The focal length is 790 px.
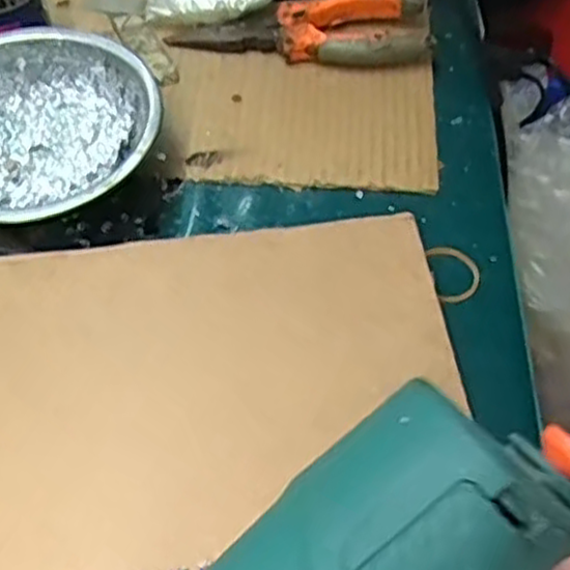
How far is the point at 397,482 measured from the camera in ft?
0.458

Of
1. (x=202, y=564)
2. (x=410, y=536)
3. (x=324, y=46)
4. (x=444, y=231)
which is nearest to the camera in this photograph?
(x=410, y=536)

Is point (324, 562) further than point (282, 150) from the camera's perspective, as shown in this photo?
No

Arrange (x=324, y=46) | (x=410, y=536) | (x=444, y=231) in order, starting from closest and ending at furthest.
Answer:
1. (x=410, y=536)
2. (x=444, y=231)
3. (x=324, y=46)

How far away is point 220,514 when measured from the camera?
27.8 cm

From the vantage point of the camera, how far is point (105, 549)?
0.876 feet

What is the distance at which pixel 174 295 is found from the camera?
330mm

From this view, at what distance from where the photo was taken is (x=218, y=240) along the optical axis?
0.345 metres

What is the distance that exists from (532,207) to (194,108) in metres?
0.244

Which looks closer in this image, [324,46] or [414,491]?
[414,491]

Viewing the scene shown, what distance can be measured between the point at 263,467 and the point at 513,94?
1.685ft

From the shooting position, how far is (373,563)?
0.137 meters

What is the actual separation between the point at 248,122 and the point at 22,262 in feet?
0.519

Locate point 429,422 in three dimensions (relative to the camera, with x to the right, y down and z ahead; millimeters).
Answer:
(26, 25, 143)

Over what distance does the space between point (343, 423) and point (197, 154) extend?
0.621ft

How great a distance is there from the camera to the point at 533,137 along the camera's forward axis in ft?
2.106

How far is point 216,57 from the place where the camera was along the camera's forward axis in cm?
46.7

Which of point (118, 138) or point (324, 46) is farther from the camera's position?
point (324, 46)

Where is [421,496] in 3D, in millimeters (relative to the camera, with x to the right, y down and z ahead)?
(23, 37, 137)

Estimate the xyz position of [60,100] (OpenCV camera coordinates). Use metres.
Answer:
(-0.123, -0.102, 0.428)

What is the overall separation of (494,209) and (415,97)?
8.6 centimetres

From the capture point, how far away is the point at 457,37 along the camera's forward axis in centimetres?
48.9

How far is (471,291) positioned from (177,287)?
14.2cm
